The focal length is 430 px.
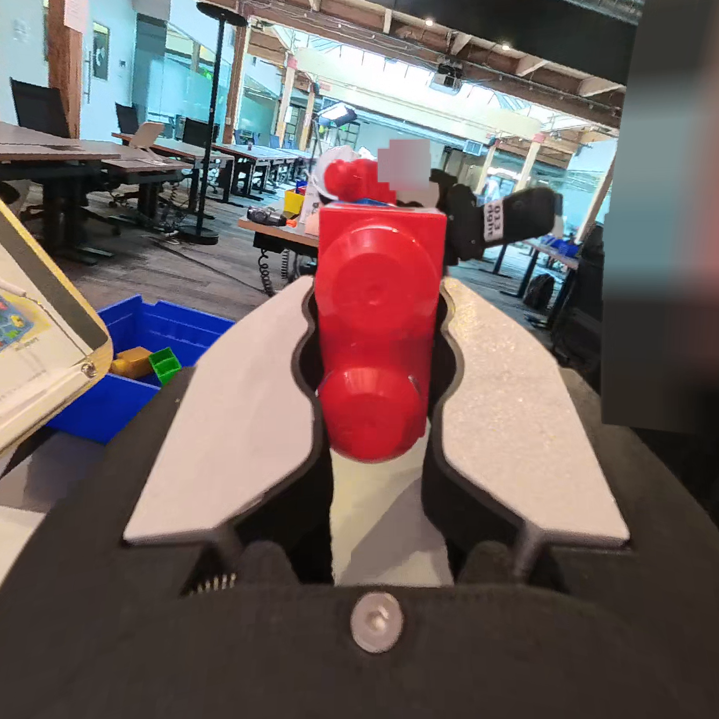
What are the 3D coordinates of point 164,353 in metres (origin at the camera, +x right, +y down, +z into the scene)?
(-0.281, -0.013, 0.648)

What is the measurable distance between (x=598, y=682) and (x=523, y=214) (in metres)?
0.391

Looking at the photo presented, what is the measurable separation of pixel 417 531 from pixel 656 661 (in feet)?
1.642

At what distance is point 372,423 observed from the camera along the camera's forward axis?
105 millimetres

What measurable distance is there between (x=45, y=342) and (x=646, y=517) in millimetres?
398

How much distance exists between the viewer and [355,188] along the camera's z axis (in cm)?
11.9

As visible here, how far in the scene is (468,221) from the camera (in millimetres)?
418

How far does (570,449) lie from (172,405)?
73 millimetres

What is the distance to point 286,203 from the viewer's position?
2.209 m

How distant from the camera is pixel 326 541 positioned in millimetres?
466

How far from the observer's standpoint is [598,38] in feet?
11.234

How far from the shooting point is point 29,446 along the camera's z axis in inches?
19.64

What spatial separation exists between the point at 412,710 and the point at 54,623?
0.044 m

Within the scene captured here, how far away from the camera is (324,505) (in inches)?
3.20

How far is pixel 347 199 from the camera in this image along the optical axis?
122 mm

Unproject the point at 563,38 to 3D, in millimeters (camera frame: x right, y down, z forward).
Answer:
(1798, -2829, 3464)

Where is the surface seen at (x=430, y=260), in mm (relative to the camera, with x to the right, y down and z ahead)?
(16, -23, 96)
